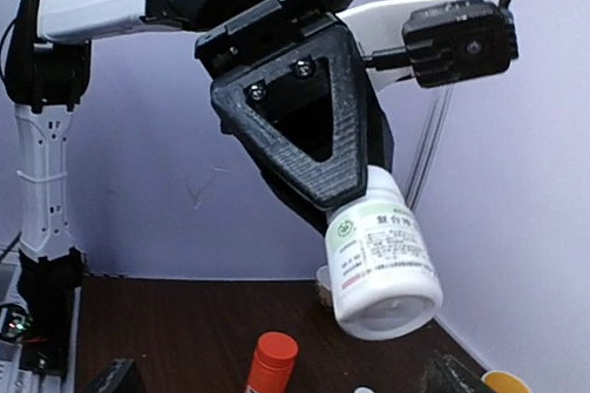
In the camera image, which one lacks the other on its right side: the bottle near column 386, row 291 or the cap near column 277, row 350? the bottle
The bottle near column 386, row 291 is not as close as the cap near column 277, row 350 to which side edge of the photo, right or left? left
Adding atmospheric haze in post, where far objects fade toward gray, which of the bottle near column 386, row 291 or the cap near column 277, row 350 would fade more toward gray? the cap
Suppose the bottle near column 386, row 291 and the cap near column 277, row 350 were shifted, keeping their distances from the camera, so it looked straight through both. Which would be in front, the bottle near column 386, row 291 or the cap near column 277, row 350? the bottle
